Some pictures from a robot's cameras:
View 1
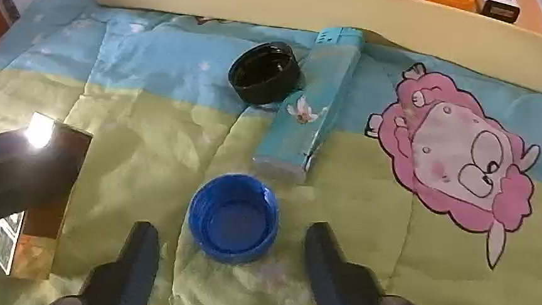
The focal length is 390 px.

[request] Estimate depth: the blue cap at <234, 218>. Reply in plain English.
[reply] About 13.2 centimetres.
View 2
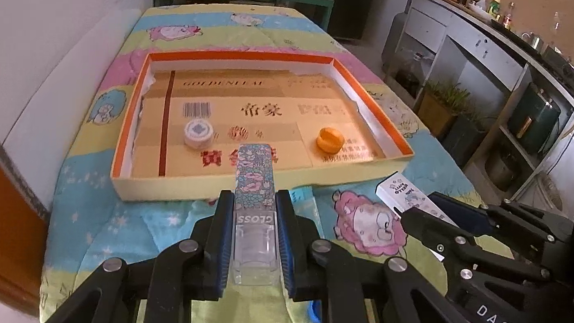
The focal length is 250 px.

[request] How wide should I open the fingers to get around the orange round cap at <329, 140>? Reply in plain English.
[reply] About 3.3 centimetres, judging by the image.
